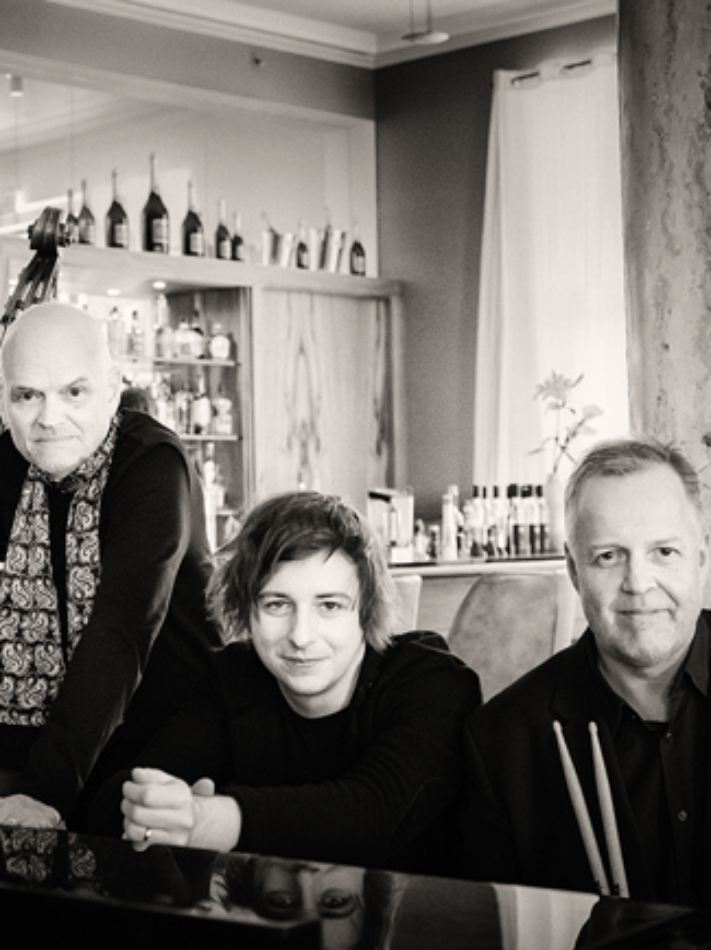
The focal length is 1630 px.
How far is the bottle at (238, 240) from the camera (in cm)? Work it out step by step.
Edges: (239, 213), (238, 262)
Real span ≈ 23.4 cm
Apparent span = √((239 − 238)² + (262 − 213)²) = 49 px
Distance = focal length × real span ÷ apparent span = 1630 × 23.4 ÷ 49 = 778.4 cm
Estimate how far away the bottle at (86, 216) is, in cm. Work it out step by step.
Edges: (84, 179), (86, 245)
Real span ≈ 29.9 cm
Apparent span = √((86 − 84)² + (245 − 179)²) = 66 px
Distance = focal length × real span ÷ apparent span = 1630 × 29.9 ÷ 66 = 738.4 cm
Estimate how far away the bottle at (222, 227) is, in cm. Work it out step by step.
Edges: (222, 198), (225, 260)
Real span ≈ 29.5 cm
Apparent span = √((225 − 222)² + (260 − 198)²) = 62 px
Distance = focal length × real span ÷ apparent span = 1630 × 29.5 ÷ 62 = 775.6 cm
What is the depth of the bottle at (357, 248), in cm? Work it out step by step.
Edges: (356, 225), (356, 276)
Real span ≈ 26.1 cm
Apparent span = 276 − 225 = 51 px
Distance = focal length × real span ÷ apparent span = 1630 × 26.1 ÷ 51 = 834.2 cm
